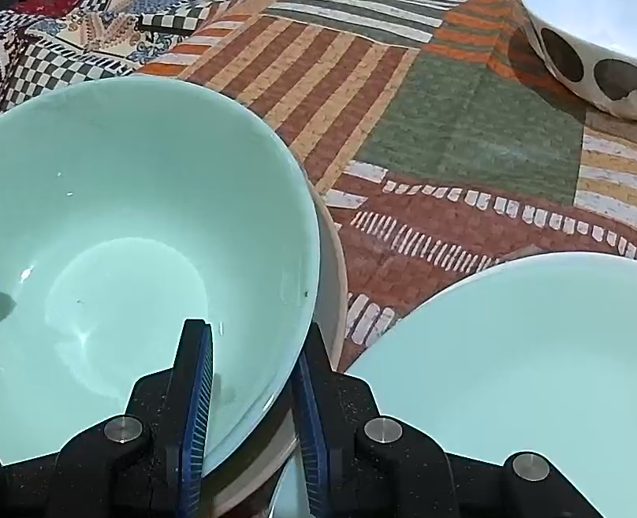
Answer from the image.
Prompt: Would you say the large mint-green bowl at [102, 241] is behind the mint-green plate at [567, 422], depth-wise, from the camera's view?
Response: Yes.

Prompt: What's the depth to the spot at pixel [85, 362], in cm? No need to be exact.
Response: 15

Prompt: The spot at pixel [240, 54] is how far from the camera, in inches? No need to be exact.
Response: 11

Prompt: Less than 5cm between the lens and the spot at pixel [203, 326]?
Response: No.

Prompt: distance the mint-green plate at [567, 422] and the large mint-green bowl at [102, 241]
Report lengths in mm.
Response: 178

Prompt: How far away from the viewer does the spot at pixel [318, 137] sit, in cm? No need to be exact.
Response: 25

